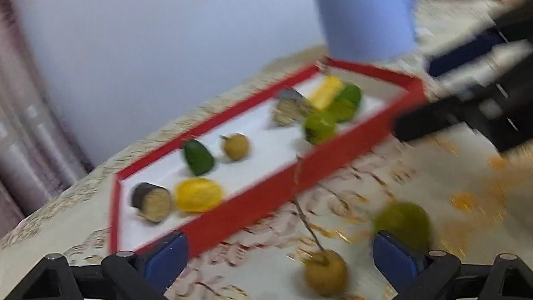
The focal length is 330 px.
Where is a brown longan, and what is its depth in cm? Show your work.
Location: (325, 273)
Opposite edges: (303, 275), (348, 273)
Size in the image = sqrt((348 - 303)**2 + (275 - 273)**2) = 45 px
Physical size ~ 2.5 cm
Distance from the camera = focal length * physical size / size in the image = 330 * 2.5 / 45 = 18.3 cm
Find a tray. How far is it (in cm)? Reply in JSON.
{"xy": [266, 192], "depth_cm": 24.3}
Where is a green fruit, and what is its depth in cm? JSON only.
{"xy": [404, 224], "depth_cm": 16.6}
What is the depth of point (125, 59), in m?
1.03
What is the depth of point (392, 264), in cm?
10.8
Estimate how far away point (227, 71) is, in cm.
111.2
